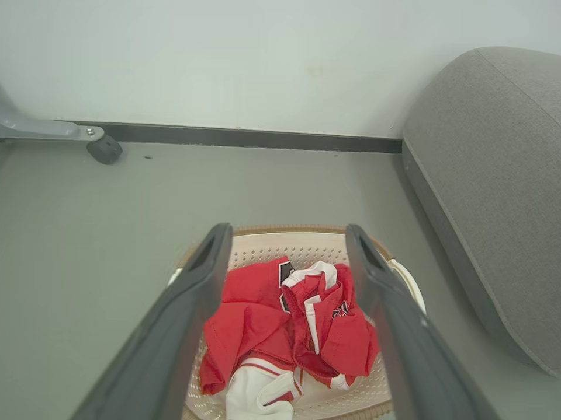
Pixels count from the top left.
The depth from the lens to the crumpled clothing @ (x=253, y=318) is 41 centimeters.
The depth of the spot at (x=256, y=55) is 57 centimeters.
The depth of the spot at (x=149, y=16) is 50 centimeters.
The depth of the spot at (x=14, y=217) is 53 centimeters.
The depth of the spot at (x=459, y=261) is 52 centimeters.
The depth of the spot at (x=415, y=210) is 68 centimeters.
